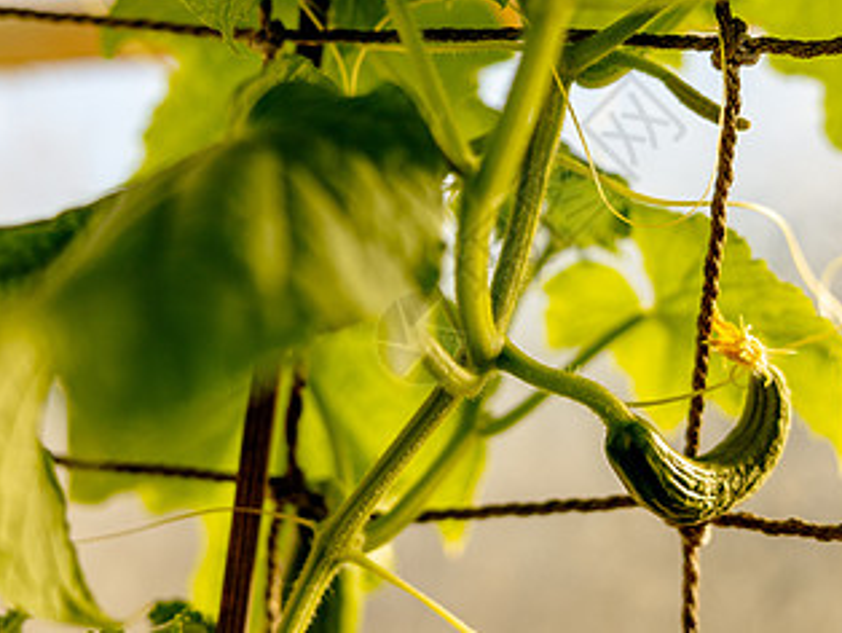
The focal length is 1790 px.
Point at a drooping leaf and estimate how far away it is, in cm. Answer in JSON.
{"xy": [237, 272], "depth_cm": 37.2}
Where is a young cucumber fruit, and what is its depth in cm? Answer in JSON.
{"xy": [711, 468], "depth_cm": 48.4}
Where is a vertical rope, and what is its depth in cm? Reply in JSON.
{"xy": [709, 280], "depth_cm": 51.1}
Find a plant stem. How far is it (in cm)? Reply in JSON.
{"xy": [414, 46], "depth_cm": 45.6}
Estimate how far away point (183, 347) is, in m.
0.360
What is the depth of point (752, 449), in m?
0.495
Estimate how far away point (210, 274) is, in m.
0.370
